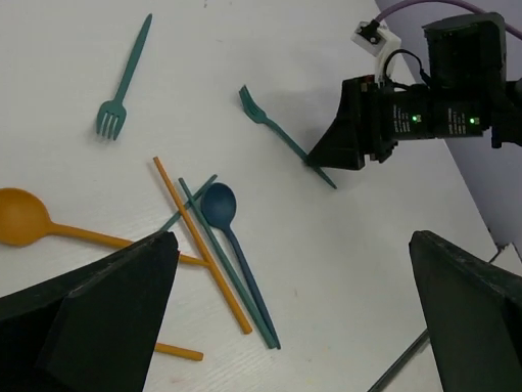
**If a bug swapped left and right in a detector, which object would it wrongly call the right one, the blue spoon at column 218, row 201 or the orange utensil at column 13, row 216?**
The orange utensil

**Suppose the orange utensil at column 13, row 216 is dragged straight away from the blue spoon at column 218, row 201. Which way does it move in the camera's view, left or right?**
Left

